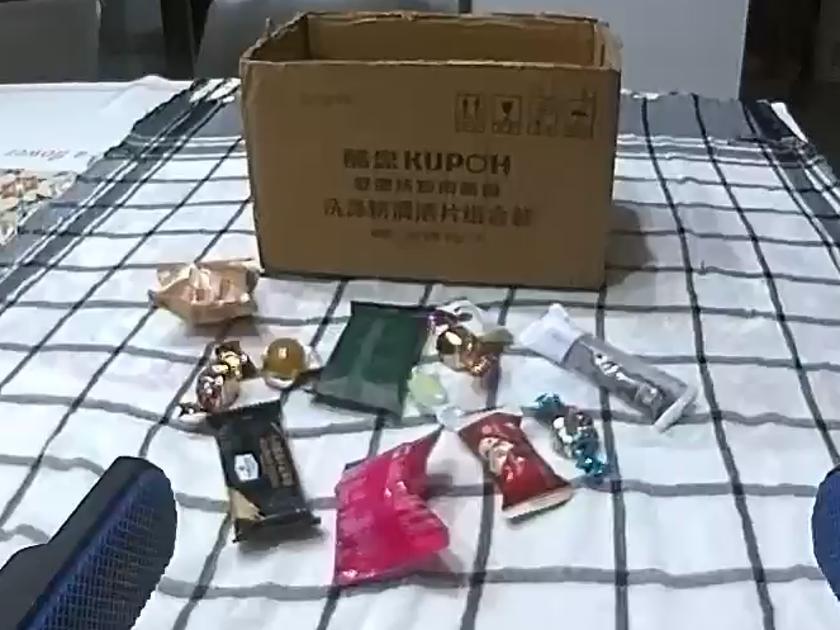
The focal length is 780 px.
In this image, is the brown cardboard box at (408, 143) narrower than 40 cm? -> yes
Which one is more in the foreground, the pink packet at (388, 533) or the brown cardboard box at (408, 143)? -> The pink packet is the nearer one.
